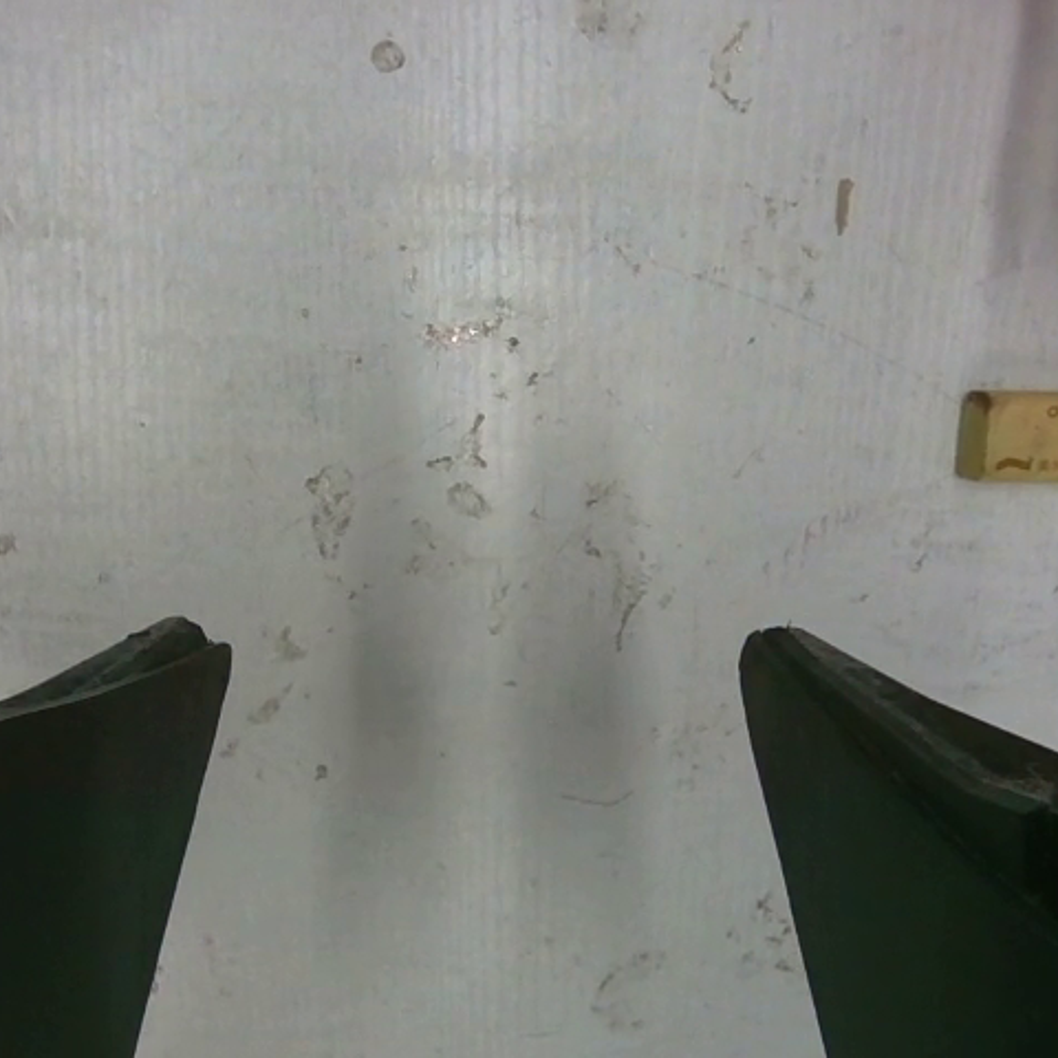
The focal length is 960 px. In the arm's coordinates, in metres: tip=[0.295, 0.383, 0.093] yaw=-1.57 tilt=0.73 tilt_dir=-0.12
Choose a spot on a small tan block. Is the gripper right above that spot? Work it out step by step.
Small tan block: at (1032, 435)
Going straight down, the gripper lands at: (447, 553)
Gap right in the image ≈ 0.139 m
Gap up in the image ≈ 0.029 m
Image right, in the arm's axes = (cos(yaw), sin(yaw)) = (cos(-1.57), sin(-1.57)) = (0.001, -1.000)
Image up, in the arm's axes = (-sin(yaw), cos(yaw)) = (1.000, 0.001)
Move = gap right × image right + gap up × image up = 0.139 × (0.001, -1.000) + 0.029 × (1.000, 0.001) = (0.029, -0.139) m
Target = tip + move = (0.295, 0.383) + (0.029, -0.139) = (0.324, 0.244) m
Distance to move = √(0.029² + (-0.139)²) = 0.142 m
Lined up (within 0.02 m)? 0.142 ≥ 0.02, so no
